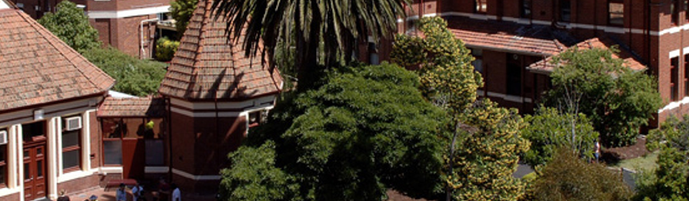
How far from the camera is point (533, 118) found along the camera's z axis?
135ft

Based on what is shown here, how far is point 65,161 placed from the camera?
132 ft

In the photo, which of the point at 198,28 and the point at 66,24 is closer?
the point at 198,28

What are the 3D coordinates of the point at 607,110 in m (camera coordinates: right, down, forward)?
(10.49, 0.39, 46.73)

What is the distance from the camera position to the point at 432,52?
35.8 metres

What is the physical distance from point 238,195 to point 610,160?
20.0 m

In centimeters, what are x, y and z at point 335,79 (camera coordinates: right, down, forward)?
(-27, -61, 3378)

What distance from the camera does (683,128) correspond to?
113 ft

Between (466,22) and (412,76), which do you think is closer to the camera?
(412,76)

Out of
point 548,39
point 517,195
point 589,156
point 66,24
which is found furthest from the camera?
point 66,24

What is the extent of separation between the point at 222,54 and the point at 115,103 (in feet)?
14.5

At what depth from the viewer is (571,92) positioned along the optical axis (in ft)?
151

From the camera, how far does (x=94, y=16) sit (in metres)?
68.6

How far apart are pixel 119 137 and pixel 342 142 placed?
12.2 meters

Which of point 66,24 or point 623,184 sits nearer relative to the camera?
point 623,184

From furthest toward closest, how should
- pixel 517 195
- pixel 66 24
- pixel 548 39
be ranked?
pixel 66 24 → pixel 548 39 → pixel 517 195

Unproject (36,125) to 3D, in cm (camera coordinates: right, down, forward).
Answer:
(-1038, 83, 3904)

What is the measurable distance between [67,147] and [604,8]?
79.0ft

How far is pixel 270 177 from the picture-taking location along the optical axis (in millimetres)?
32261

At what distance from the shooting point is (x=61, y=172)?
1574 inches

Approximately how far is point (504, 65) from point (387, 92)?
20.2m

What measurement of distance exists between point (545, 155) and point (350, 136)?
9.23 metres

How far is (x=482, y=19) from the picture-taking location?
5575 cm
